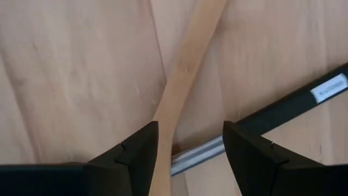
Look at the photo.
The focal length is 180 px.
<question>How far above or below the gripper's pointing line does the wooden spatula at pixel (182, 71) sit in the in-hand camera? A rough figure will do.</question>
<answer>up: 1 inch</answer>
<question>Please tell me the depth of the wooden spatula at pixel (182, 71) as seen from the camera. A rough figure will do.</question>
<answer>~6 inches</answer>
